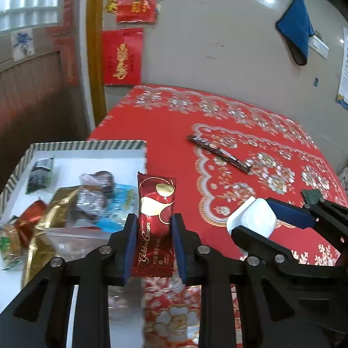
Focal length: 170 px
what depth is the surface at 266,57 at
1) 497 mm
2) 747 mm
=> 1
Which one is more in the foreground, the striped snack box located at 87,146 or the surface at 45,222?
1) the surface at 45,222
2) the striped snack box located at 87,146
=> 1
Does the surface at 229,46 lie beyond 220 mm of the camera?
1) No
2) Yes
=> 2
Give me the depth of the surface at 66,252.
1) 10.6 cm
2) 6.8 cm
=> 1
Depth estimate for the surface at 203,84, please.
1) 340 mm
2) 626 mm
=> 2
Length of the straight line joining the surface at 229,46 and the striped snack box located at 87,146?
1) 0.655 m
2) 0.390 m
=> 1
